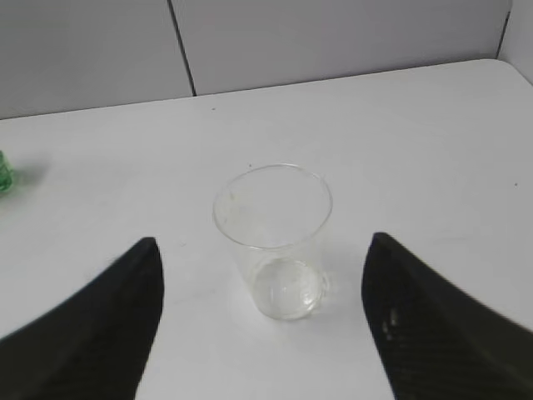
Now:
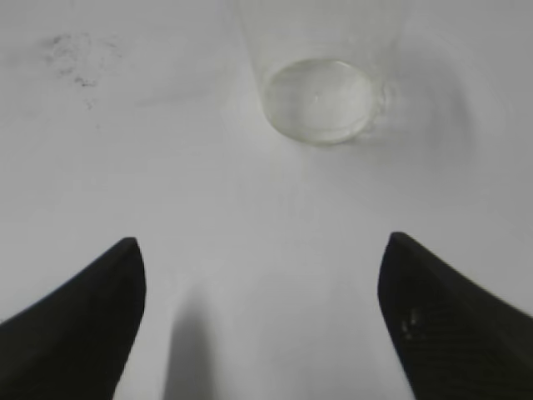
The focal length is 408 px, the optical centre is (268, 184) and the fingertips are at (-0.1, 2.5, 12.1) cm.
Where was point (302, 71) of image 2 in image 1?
[274, 270]
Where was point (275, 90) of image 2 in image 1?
[258, 284]
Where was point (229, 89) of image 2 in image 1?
[229, 286]
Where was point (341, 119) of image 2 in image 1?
[301, 301]
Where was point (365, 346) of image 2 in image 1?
out of view
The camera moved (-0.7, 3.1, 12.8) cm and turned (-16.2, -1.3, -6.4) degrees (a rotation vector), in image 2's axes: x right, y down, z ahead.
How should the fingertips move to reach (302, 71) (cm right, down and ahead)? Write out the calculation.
Same point in image 1: (274, 270)
Lens distortion: small
With the camera's turn undone = (274, 270) rotated by (16.2, 1.3, 6.4) degrees = (280, 154)
Parallax in y = 154 - 71 = 83 px
Pixels from centre = 154 - 184 = -30 px
Depth = (focal length * move down - pixels from centre * move ahead) / parallax = (408 * 3.1 - (-30) * 12.8) / 83 = (1264.8 - (-384)) / 83 = 1648.8 / 83 = 19.9 cm
Right of the camera = (x - centre x) * depth / focal length = (302 - 268) * 19.9 / 408 = 1.7 cm
Down from the camera = (y - centre y) * depth / focal length = (71 - 184) * 19.9 / 408 = -5.5 cm
From the fingertips = (right, down, depth) - fingertips = (1.7, -5.5, 19.9) - (-0.1, 2.5, 12.1) = (1.8, -8.0, 7.8) cm
Would closing now pinch that exact spot? no
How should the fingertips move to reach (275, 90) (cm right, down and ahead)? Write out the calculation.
Same point in image 1: (258, 284)
Lens distortion: small
With the camera's turn undone = (258, 284) rotated by (16.2, 1.3, 6.4) degrees = (263, 166)
Parallax in y = 166 - 90 = 76 px
Pixels from centre = 166 - 184 = -18 px
Depth = (focal length * move down - pixels from centre * move ahead) / parallax = (408 * 3.1 - (-18) * 12.8) / 76 = (1264.8 - (-230.4)) / 76 = 1495.2 / 76 = 19.7 cm
Right of the camera = (x - centre x) * depth / focal length = (275 - 268) * 19.7 / 408 = 0.3 cm
Down from the camera = (y - centre y) * depth / focal length = (90 - 184) * 19.7 / 408 = -4.5 cm
From the fingertips = (right, down, depth) - fingertips = (0.3, -4.5, 19.7) - (-0.1, 2.5, 12.1) = (0.4, -7.0, 7.6) cm
Would closing now pinch that exact spot? no
